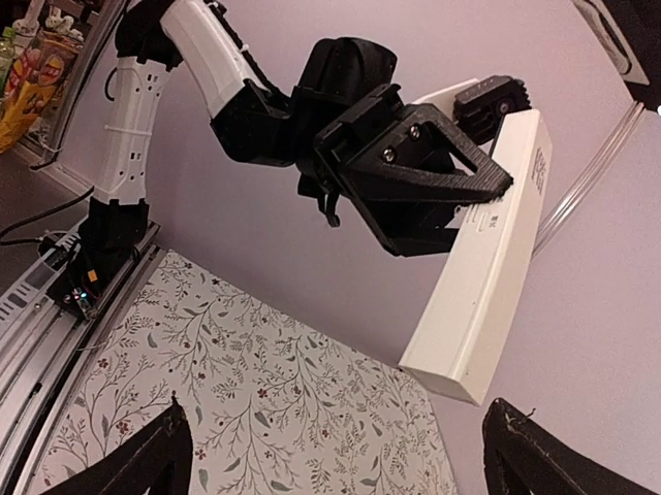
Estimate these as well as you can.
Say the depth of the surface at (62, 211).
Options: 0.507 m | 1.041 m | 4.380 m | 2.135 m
0.507 m

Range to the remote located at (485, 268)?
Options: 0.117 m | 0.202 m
0.117 m

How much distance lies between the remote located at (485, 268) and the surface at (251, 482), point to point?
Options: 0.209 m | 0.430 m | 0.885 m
0.430 m

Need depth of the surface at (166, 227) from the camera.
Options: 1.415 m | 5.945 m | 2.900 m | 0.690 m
0.690 m

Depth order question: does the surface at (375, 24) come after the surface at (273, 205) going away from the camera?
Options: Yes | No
No

